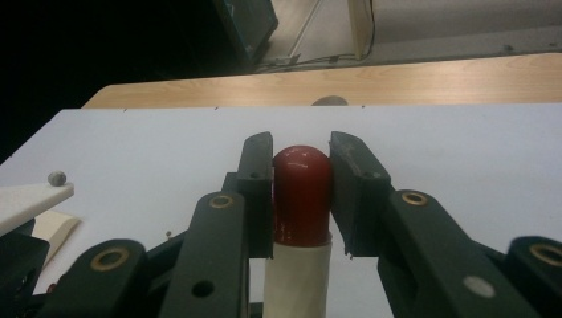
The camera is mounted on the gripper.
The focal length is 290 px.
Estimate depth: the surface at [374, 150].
27.4 centimetres.
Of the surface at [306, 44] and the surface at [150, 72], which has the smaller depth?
The surface at [150, 72].
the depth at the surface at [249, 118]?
36.7 centimetres.
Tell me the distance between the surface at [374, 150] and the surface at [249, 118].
16.4 centimetres.
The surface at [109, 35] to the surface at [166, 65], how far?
25.4 centimetres.
